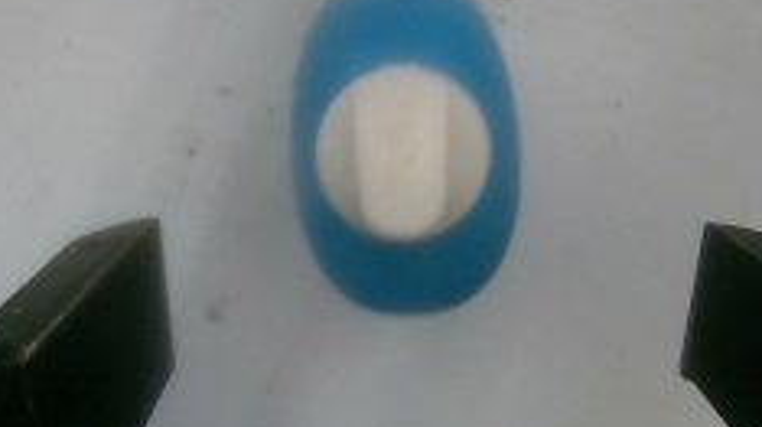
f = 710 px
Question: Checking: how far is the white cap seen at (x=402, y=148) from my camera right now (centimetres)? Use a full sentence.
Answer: The estimated depth of the white cap seen at (x=402, y=148) from the camera is 12.4 cm.

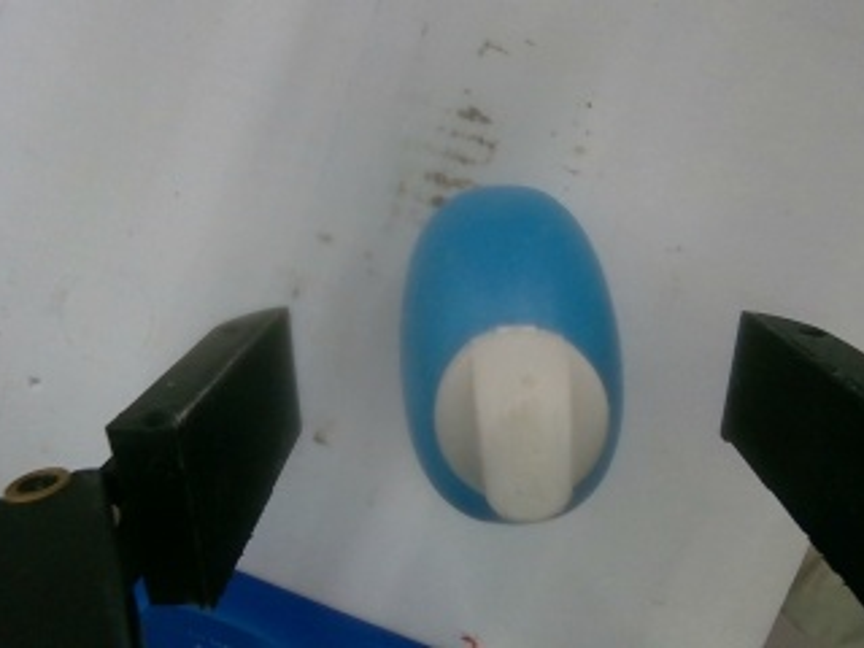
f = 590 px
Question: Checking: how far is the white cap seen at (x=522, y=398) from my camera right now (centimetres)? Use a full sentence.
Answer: The estimated depth of the white cap seen at (x=522, y=398) from the camera is 10.3 cm.

